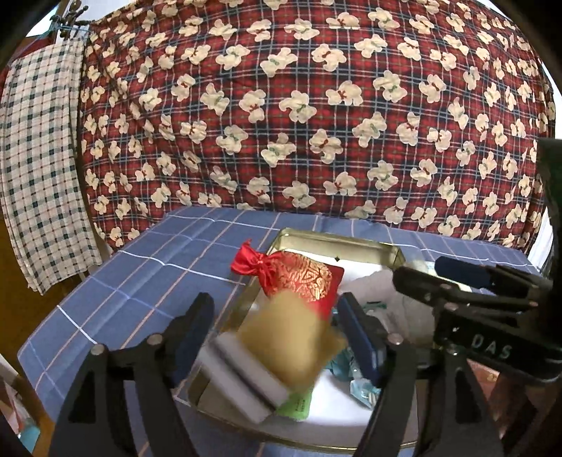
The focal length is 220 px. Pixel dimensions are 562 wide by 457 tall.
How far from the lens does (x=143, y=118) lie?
1.468ft

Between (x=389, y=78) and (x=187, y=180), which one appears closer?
(x=389, y=78)

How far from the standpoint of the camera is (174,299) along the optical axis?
264 millimetres

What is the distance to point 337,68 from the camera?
31.9 centimetres

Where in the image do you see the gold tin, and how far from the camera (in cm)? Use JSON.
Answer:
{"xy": [355, 243], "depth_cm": 32.3}

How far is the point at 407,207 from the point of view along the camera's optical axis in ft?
1.50

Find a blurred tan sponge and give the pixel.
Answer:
(292, 341)

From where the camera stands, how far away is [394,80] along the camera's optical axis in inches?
11.90

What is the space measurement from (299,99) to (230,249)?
1.096 ft

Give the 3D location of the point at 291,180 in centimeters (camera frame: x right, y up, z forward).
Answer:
(3.8, 13.7, 47.6)

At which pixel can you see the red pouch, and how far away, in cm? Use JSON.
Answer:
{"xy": [299, 278], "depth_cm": 19.5}

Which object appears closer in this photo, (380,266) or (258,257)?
(258,257)

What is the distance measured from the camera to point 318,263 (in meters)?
0.21

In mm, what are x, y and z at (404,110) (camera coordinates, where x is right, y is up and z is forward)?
(276, 276, 333)

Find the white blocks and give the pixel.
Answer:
(246,383)

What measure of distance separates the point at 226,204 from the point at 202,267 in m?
0.28

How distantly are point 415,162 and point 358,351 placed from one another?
1.577 ft

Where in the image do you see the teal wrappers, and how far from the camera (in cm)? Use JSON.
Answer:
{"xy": [362, 390], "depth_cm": 13.6}

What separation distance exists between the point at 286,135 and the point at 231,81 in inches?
7.13

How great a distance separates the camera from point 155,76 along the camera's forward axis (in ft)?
1.24

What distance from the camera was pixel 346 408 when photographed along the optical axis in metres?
0.14

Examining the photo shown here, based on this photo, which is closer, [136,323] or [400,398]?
[400,398]
